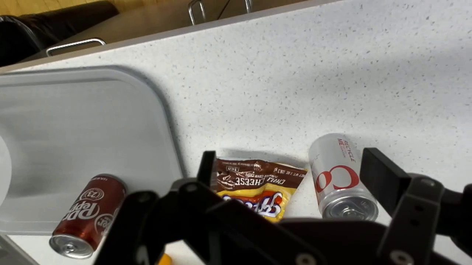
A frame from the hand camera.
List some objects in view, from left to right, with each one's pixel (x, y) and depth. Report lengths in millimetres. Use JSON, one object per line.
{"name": "white plate", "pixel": [5, 161], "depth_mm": 364}
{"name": "gray plastic tray", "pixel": [60, 130], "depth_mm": 368}
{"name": "red soda can", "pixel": [79, 233], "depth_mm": 330}
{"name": "brown chip bag", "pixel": [266, 188], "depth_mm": 375}
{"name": "silver soda can", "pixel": [335, 164], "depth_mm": 292}

